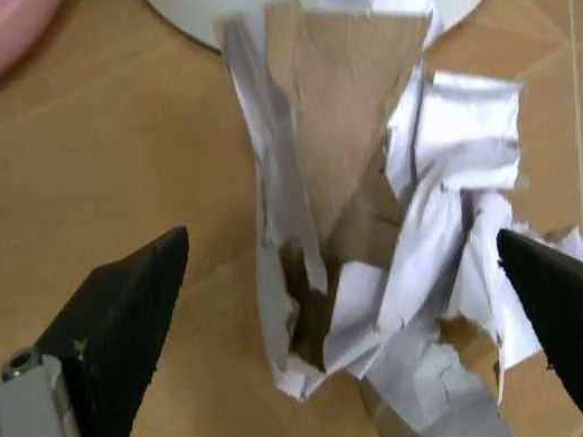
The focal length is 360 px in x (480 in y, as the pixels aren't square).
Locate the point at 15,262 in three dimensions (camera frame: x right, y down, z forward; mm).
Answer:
(-139, 16, 185)

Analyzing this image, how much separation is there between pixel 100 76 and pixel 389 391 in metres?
0.21

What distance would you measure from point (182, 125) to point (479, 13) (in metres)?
0.20

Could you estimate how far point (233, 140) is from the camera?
206mm

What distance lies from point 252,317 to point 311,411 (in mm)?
42

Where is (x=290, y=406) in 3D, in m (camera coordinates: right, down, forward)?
(0.000, 0.061, 0.156)

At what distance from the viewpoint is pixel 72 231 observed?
0.621ft

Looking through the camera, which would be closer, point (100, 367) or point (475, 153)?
point (100, 367)

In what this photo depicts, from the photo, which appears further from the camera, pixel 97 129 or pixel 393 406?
pixel 97 129

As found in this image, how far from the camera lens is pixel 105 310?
0.08 meters

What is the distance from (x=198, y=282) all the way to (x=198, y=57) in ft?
0.37

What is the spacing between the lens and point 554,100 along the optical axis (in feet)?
0.67

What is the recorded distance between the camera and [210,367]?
0.16 m

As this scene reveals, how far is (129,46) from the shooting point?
9.28 inches

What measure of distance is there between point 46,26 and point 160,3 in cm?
8.5

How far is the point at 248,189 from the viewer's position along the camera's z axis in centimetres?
19.5

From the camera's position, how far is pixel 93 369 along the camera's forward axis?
0.231 ft

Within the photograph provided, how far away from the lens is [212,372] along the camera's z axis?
16.1cm

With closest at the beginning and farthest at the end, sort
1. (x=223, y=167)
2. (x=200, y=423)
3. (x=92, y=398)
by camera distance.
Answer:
(x=92, y=398) → (x=200, y=423) → (x=223, y=167)

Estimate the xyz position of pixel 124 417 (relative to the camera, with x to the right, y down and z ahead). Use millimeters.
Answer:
(-37, 33, 80)

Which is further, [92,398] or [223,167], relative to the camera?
[223,167]

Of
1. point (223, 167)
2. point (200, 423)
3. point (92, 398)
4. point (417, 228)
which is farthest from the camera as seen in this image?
point (223, 167)
